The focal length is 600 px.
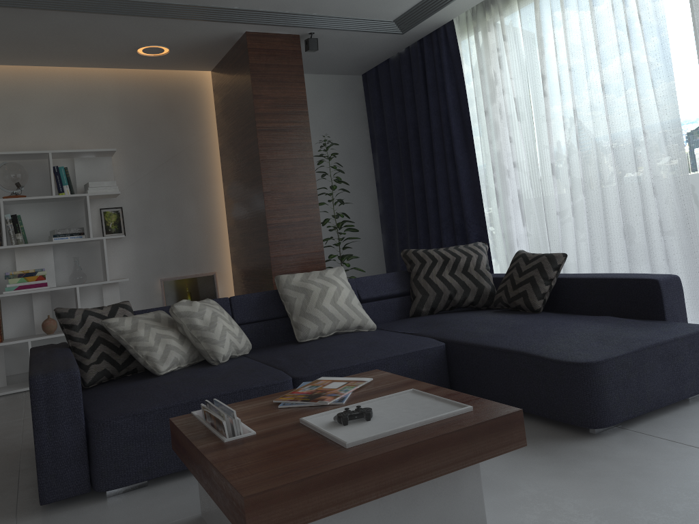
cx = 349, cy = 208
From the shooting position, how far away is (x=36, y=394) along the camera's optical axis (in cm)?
220

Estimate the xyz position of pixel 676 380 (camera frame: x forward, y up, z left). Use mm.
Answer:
(2504, -715, -1359)

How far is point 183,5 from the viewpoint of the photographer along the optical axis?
13.3 feet

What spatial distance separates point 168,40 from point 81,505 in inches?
137

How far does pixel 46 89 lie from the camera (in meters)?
5.05

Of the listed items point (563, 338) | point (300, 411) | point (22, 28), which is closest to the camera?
point (300, 411)

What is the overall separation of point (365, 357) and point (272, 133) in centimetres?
237

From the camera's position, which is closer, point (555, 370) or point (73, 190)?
point (555, 370)

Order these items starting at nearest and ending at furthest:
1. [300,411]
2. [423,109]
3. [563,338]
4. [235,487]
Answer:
[235,487]
[300,411]
[563,338]
[423,109]

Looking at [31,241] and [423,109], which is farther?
[423,109]

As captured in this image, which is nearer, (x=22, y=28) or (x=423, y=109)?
(x=22, y=28)

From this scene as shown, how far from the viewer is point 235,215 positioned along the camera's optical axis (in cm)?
528

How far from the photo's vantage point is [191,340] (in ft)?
9.84

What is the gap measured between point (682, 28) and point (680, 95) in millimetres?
376

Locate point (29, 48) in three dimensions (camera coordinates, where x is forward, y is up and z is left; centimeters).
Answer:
(452, 120, 239)

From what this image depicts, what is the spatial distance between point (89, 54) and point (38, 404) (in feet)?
11.1

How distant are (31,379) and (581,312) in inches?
106

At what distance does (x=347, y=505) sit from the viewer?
1396mm

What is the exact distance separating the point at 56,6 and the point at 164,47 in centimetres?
105

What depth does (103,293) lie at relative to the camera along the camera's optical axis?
507cm

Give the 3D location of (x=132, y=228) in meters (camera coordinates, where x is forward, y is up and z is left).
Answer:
(5.26, -0.18, 1.90)

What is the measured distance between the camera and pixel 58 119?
5.07 metres

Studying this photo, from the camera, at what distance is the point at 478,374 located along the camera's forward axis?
285 centimetres
